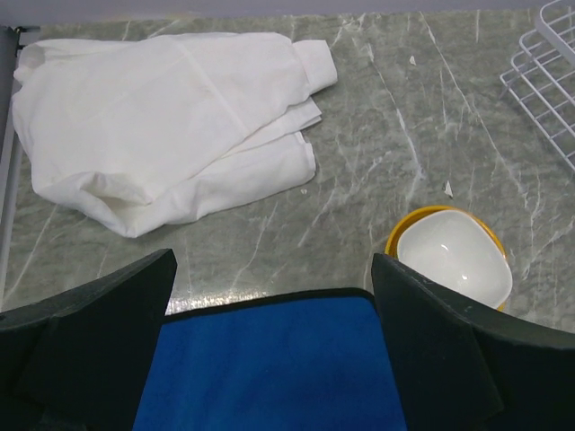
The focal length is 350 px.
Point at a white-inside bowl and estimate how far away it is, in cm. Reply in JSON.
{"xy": [444, 246], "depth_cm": 37.4}
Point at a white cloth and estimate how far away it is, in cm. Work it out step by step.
Pixel: (150, 134)
Opposite edges: (21, 141), (300, 129)
Size in pixels = √((300 − 21)² + (141 − 129)²) = 279 px
Real size ≈ 31.2 cm
Depth = focal length × real size ÷ size in pixels = 350 × 31.2 ÷ 279 = 39.1 cm
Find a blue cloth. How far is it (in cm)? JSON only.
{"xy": [302, 364], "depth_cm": 35.0}
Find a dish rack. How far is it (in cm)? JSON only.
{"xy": [552, 40], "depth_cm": 36.7}
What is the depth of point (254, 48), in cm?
42.5
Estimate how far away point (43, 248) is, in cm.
37.5
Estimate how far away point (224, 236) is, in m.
0.391
